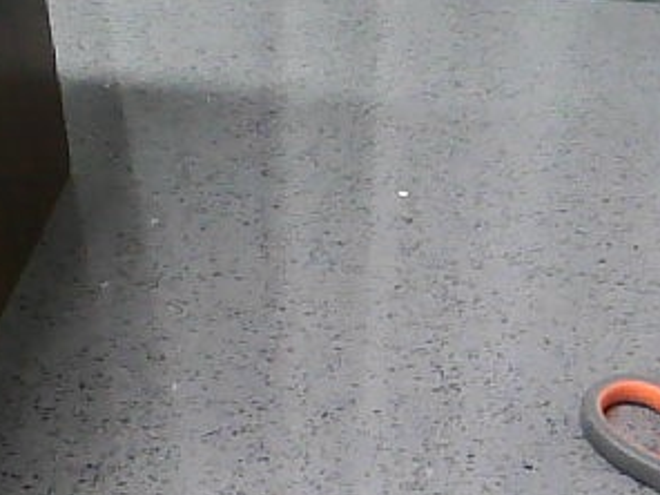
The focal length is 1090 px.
does pixel <558, 344> sit further than 30 centimeters away from the lens
A. Yes B. No
=> A.
Based on this photo, what's the distance between pixel <558, 344> and pixel <560, 134>?
A. 9 centimeters B. 5 centimeters C. 17 centimeters D. 3 centimeters
=> C.
Tell me the distance from the viewpoint to pixel <63, 197>.
A. 161 centimeters B. 286 centimeters C. 51 centimeters D. 91 centimeters
=> C.
Is pixel <632, 23> nearer than 200 centimeters to the camera or not?
A. Yes B. No
=> A.
Depth to pixel <404, 275>, please.
A. 147 centimeters B. 83 centimeters C. 47 centimeters D. 261 centimeters
=> C.
Given pixel <598, 21> and pixel <560, 210>, return the one farther from the camera.
A. pixel <598, 21> B. pixel <560, 210>
=> A.
